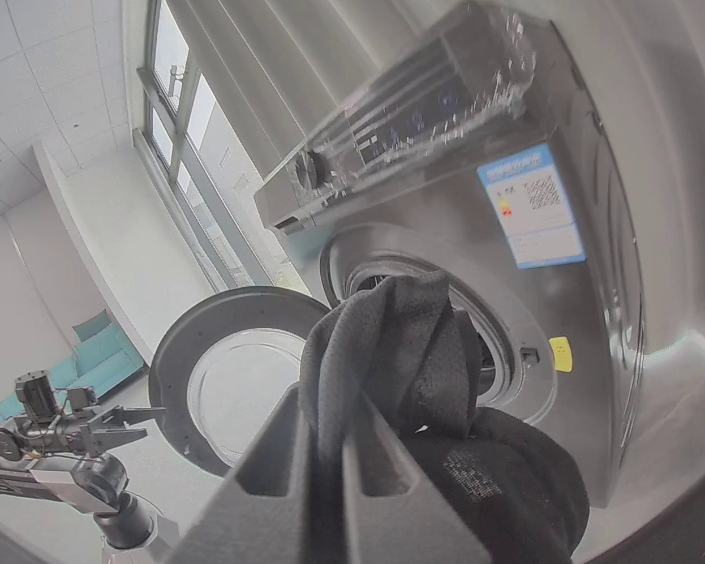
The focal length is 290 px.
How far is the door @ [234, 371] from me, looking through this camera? 54.3cm
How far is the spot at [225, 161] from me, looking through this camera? 219.5cm
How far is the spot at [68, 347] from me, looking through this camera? 281.4cm
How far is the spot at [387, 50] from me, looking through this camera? 60.8cm
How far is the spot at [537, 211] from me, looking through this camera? 22.6cm
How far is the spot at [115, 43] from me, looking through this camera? 151.1cm
